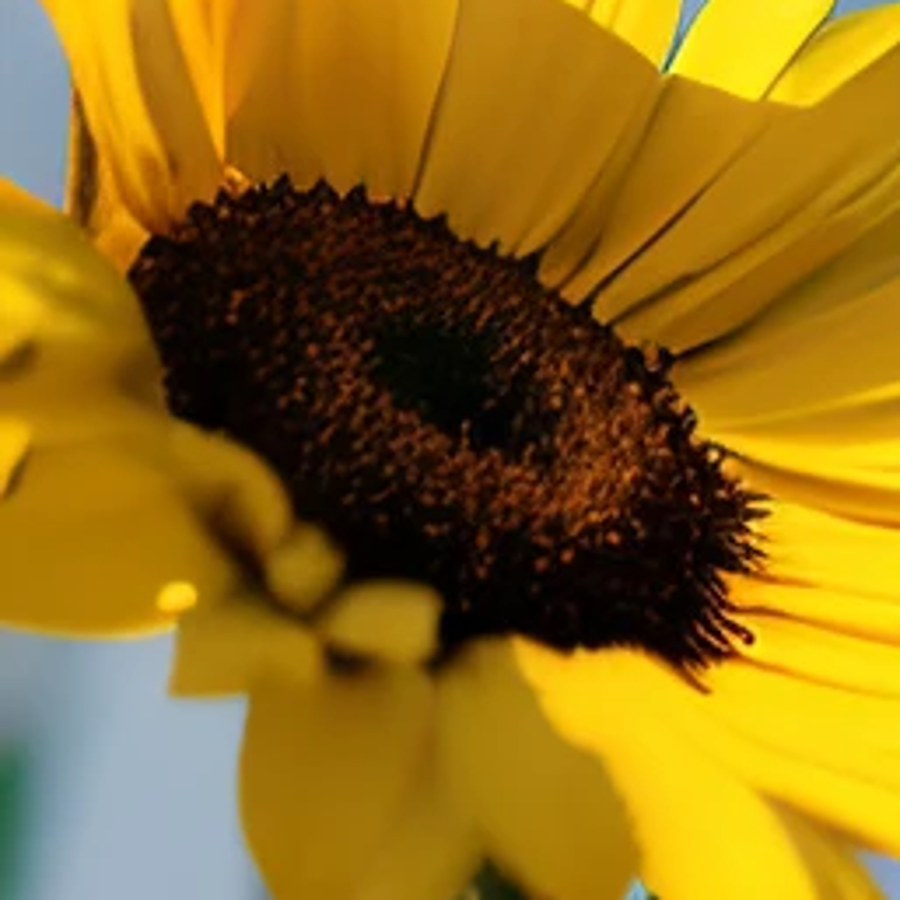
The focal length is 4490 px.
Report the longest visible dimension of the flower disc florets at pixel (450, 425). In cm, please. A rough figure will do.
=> 6
